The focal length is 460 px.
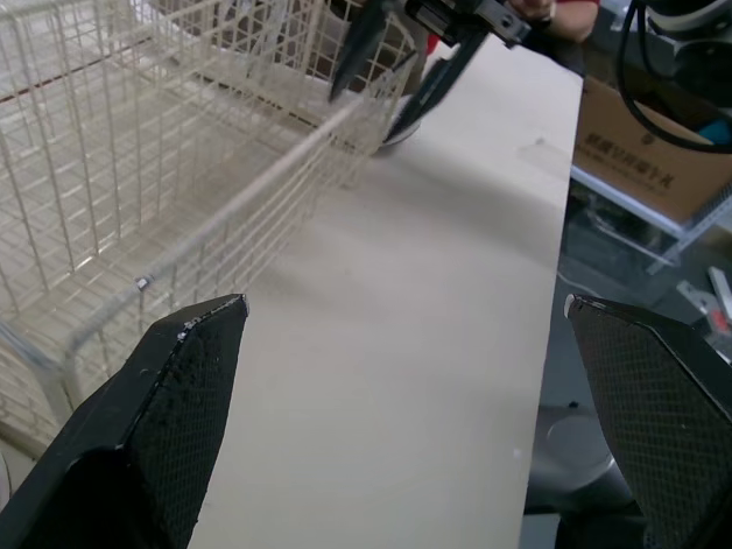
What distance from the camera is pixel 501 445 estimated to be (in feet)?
0.78

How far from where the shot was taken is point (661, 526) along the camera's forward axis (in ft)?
0.23

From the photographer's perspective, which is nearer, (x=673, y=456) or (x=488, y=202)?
(x=673, y=456)

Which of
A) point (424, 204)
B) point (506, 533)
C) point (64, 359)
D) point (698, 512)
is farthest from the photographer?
point (424, 204)

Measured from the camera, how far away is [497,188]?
39.5cm

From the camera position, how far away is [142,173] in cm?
27.3

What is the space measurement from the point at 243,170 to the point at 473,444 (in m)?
0.22

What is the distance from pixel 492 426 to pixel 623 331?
180 millimetres

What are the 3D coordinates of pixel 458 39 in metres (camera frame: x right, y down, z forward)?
(0.058, -0.147, 0.286)

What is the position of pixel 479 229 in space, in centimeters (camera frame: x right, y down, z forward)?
(8.6, -3.4, 34.9)

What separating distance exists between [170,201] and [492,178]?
10.44 inches

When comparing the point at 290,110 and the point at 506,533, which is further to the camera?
the point at 290,110

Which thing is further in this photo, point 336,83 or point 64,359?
point 336,83

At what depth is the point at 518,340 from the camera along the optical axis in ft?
0.95

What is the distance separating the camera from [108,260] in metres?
0.23

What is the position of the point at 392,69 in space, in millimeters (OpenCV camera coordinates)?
(14, -105, 235)

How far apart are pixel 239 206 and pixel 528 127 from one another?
1.374 ft

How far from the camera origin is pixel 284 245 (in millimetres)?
275

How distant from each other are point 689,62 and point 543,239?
5.87 inches

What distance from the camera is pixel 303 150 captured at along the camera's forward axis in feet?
0.61

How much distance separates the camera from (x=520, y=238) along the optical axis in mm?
360

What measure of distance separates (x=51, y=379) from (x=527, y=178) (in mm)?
404

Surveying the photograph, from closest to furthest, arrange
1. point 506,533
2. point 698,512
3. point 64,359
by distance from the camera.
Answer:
point 698,512 → point 64,359 → point 506,533
